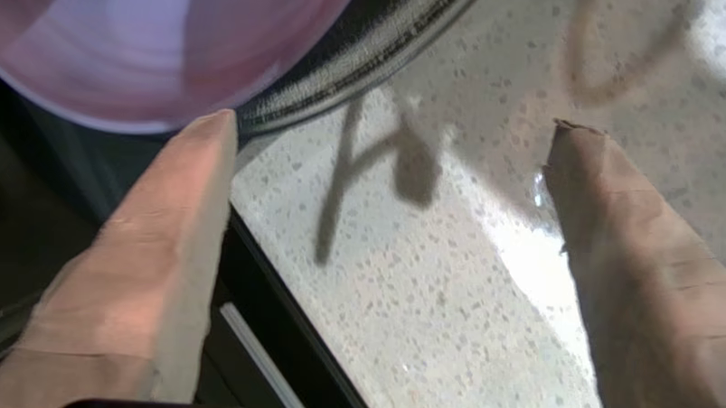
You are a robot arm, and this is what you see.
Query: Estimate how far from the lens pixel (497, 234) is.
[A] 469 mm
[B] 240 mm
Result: B
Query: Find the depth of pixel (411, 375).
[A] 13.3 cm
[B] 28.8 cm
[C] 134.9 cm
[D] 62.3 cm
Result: B
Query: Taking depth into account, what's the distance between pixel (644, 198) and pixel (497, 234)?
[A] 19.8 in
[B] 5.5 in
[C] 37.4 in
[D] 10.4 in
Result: B
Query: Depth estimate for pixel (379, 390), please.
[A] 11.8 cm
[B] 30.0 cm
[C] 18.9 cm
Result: B
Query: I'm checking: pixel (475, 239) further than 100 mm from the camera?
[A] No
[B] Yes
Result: B
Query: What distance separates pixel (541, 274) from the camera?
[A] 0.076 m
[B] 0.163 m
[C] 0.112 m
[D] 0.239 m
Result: D
